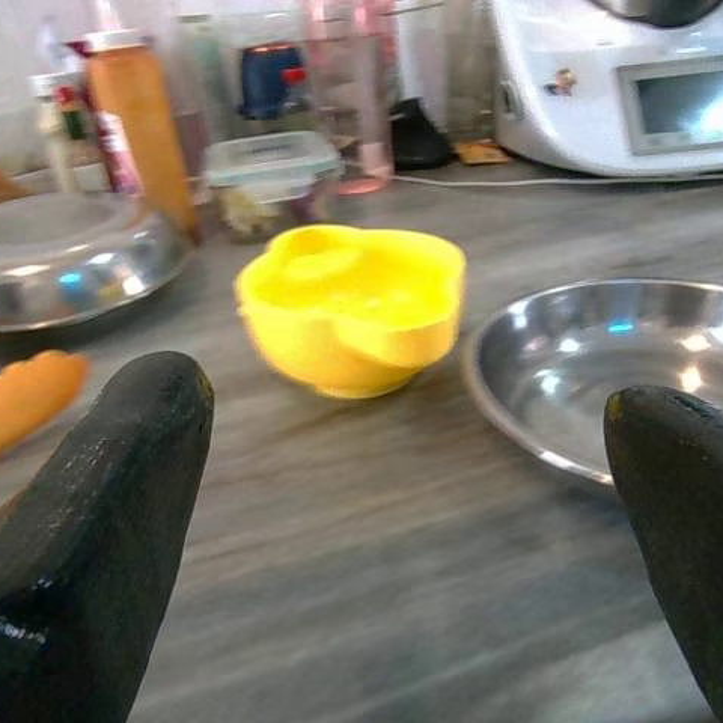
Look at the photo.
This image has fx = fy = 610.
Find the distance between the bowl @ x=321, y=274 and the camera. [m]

0.326m.

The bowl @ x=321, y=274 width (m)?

0.098m.

